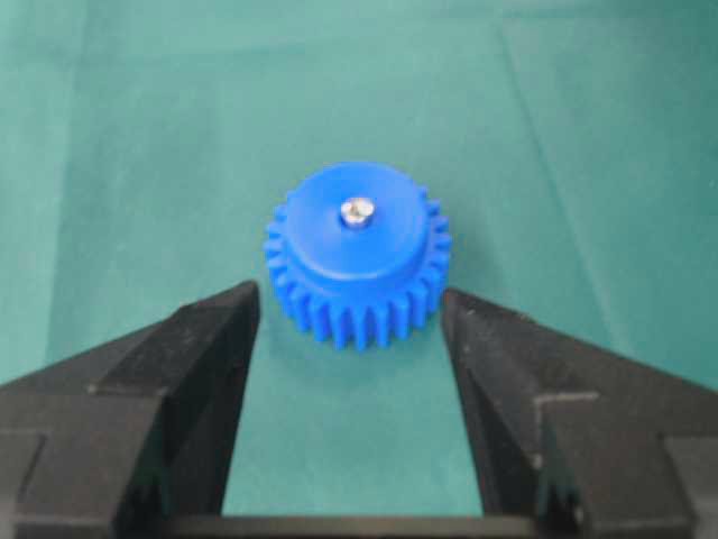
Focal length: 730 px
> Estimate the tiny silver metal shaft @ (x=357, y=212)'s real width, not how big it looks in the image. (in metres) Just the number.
0.013
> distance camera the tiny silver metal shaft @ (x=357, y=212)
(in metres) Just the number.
0.294
